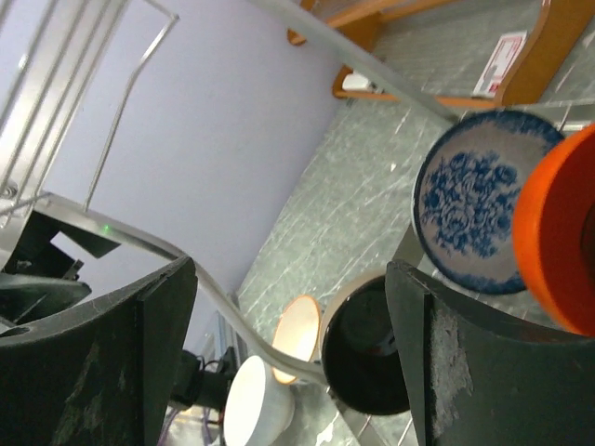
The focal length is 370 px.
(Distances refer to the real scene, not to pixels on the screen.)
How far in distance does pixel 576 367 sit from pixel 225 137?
31.57 inches

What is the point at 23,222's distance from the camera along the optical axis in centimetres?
22.3

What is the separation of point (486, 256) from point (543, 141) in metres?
0.088

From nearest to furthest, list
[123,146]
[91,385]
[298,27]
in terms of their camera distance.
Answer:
[91,385] → [298,27] → [123,146]

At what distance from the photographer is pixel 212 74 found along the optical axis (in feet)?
2.445

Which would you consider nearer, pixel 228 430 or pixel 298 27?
pixel 298 27

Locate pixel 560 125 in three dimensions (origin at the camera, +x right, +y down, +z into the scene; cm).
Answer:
(22.2, -8.2, 31.4)

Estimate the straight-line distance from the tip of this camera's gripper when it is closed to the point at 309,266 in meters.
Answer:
0.481

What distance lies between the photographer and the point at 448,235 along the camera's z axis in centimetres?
27.5

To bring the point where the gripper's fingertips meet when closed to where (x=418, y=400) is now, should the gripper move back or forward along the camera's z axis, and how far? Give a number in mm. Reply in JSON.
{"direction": "back", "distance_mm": 45}

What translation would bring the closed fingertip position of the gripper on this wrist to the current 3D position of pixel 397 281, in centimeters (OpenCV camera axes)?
(3.5, 0.4, -2.3)

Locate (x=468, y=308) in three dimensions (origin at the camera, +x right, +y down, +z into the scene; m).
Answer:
(0.041, 0.022, 0.090)

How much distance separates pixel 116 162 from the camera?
75.7 cm

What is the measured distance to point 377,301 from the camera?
0.282 m

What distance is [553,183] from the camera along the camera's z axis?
0.159 meters

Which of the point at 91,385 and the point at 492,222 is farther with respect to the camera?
the point at 492,222

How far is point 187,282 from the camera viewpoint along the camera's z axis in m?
0.134

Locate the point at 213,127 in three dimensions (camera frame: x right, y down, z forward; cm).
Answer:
(-19.5, -19.8, 78.2)

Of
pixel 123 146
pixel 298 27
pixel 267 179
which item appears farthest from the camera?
pixel 267 179

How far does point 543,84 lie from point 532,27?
0.318 ft

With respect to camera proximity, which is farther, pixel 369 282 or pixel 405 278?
pixel 369 282

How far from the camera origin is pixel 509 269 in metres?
0.254

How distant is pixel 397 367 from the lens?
0.289 meters

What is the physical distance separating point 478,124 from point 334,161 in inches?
19.06

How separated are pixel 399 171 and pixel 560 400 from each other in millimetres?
475

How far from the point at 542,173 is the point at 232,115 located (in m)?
0.699

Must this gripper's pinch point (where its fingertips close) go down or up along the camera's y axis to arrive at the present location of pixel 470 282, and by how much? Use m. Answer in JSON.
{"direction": "down", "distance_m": 0.024}
